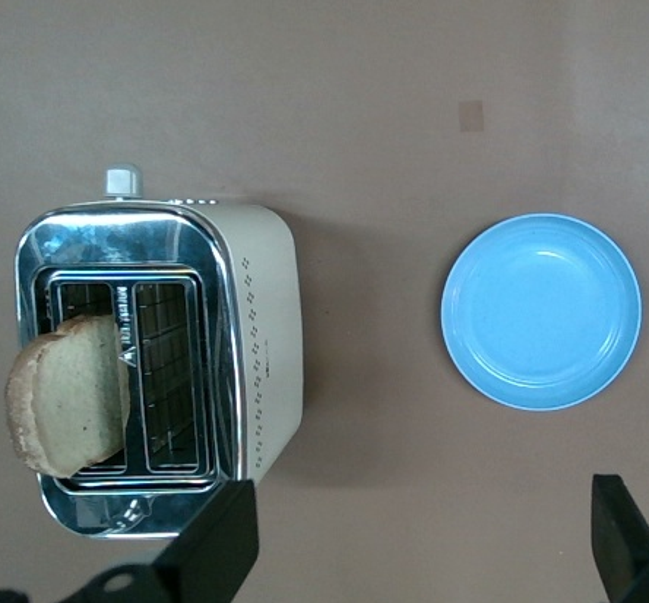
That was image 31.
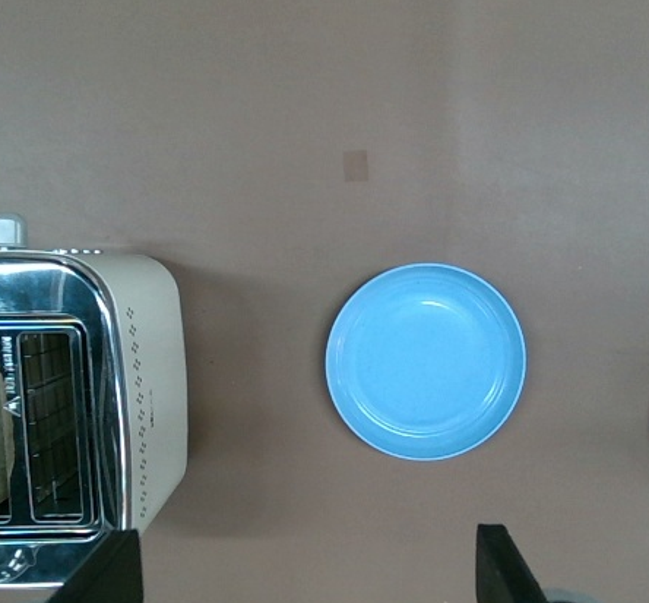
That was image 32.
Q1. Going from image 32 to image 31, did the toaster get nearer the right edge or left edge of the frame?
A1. right edge

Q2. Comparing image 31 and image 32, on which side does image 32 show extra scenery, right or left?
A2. right

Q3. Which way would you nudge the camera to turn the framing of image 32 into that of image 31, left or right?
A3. left

